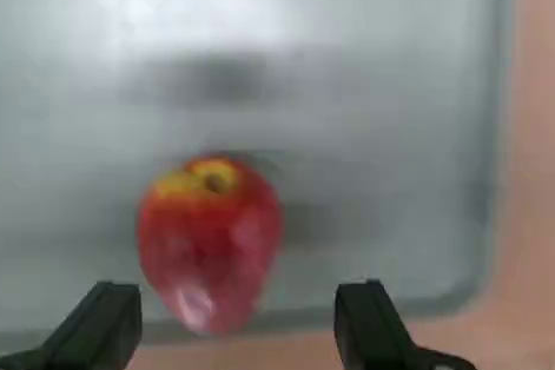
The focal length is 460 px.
(1) Before I do anything, I need to know how wide the red apple at (210, 242) is. [mm]
Solution: 68 mm
(2) From this vantage point, how far off is the red apple at (210, 242) (mm)?
Solution: 206 mm
